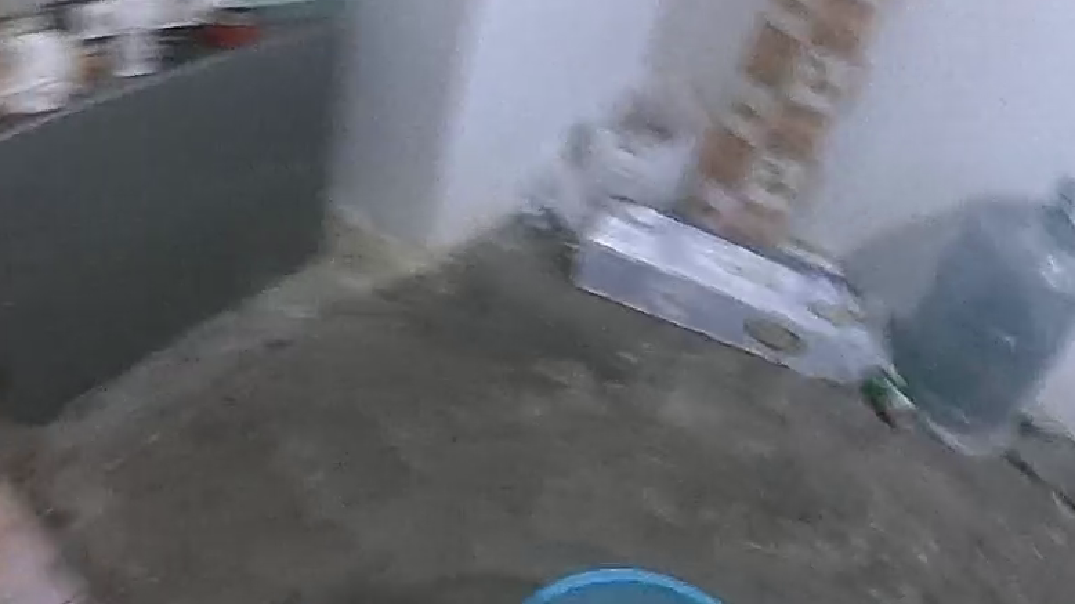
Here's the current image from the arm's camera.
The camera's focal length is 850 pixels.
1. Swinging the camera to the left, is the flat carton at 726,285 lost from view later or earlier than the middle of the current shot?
earlier
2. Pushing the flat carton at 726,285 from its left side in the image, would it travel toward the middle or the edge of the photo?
the edge
